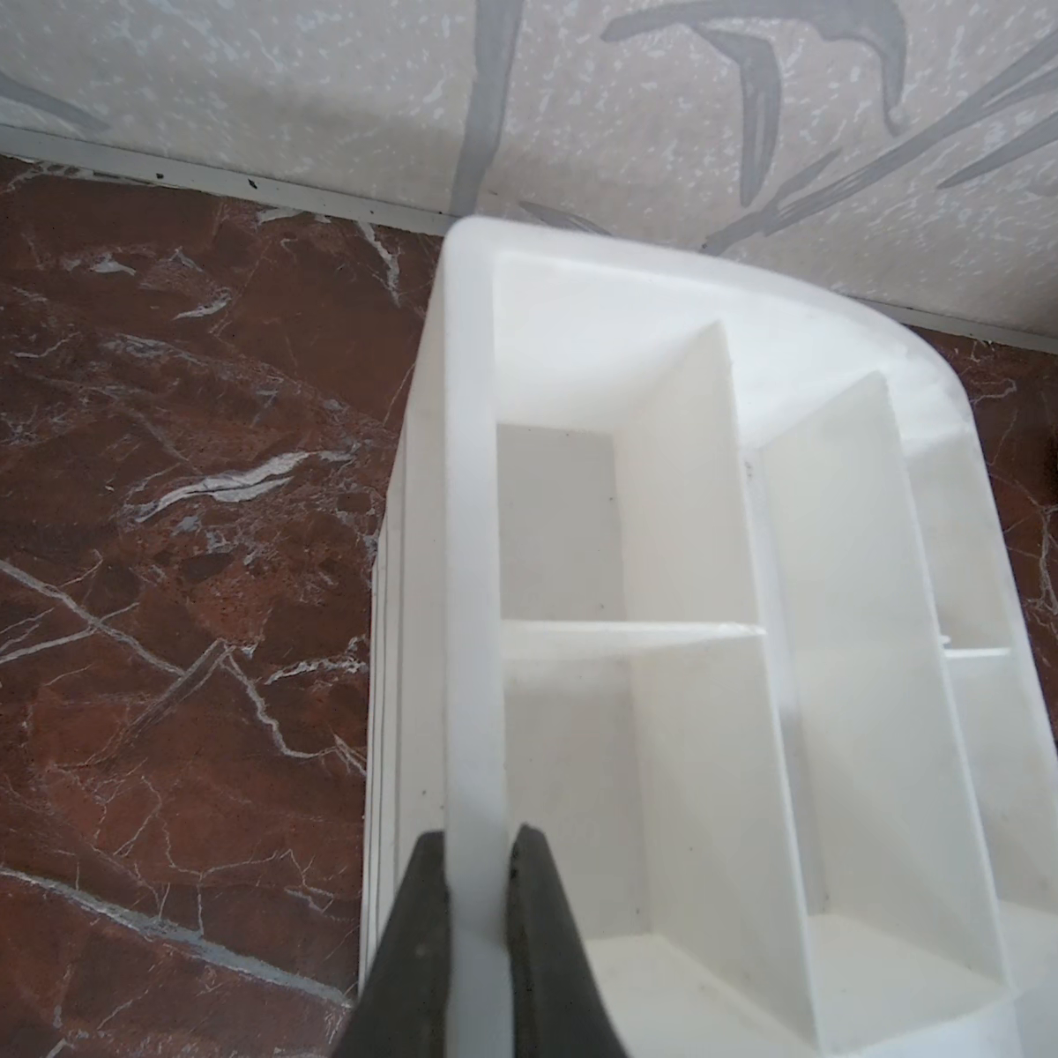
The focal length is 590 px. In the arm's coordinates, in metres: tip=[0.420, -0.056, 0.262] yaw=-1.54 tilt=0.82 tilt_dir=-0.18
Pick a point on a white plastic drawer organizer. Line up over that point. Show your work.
White plastic drawer organizer: at (730, 446)
Spot straight below the gripper: (483, 861)
Error right in the image ≈ 0.057 m
Error up in the image ≈ 0.076 m
Image right, in the arm's axes = (cos(yaw), sin(yaw)) = (cos(-1.54), sin(-1.54)) = (0.031, -1.000)
Image up, in the arm's axes = (-sin(yaw), cos(yaw)) = (1.000, 0.031)
Move = error right · image right + error up · image up = 0.057 · (0.031, -1.000) + 0.076 · (1.000, 0.031) = (0.078, -0.055) m
Goal = tip + move = (0.420, -0.056) + (0.078, -0.055) = (0.498, -0.111) m
Distance to move = √(0.078² + (-0.055)²) = 0.095 m
Lined up to begin with (within 0.02 m)? 0.095 ≥ 0.02, so no
